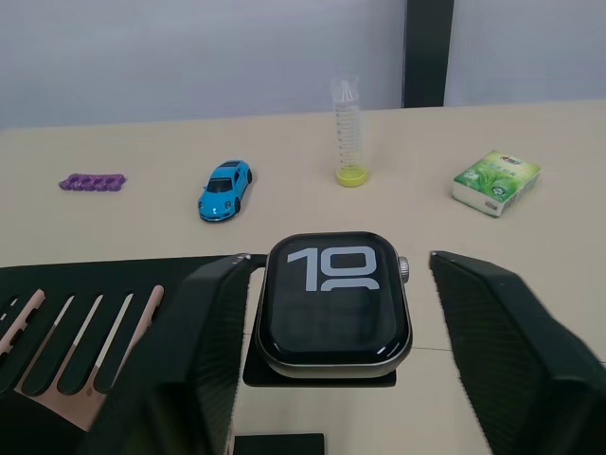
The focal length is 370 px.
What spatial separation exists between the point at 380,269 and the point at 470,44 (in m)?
0.69

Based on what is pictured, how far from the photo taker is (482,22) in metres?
0.62

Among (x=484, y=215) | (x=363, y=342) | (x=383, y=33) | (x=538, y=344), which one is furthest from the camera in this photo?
(x=383, y=33)

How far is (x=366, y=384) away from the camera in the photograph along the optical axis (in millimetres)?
88

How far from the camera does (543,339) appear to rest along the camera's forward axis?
6.1cm

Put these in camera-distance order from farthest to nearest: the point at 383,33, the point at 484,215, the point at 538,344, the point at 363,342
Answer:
1. the point at 383,33
2. the point at 484,215
3. the point at 363,342
4. the point at 538,344

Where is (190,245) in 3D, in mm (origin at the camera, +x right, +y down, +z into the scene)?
(-117, 22, 397)

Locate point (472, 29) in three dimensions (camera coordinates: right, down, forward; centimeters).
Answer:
(28.7, -32.9, 63.0)

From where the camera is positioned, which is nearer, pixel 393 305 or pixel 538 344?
pixel 538 344

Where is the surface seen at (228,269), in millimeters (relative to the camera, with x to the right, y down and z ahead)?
(-16, 10, 85)

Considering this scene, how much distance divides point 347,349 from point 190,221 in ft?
1.23

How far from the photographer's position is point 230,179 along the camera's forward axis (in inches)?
17.10

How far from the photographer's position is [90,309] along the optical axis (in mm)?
113

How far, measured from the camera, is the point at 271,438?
0.785 feet

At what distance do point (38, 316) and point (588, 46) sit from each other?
0.81 metres

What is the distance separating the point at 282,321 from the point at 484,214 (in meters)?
0.35

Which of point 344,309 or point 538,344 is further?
point 344,309

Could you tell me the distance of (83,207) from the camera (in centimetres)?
48.3

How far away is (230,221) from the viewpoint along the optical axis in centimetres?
42.0

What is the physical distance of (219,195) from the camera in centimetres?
42.0

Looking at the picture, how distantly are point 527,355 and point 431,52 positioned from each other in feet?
2.28

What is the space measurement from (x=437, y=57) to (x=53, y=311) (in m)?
0.70

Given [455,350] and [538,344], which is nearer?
[538,344]
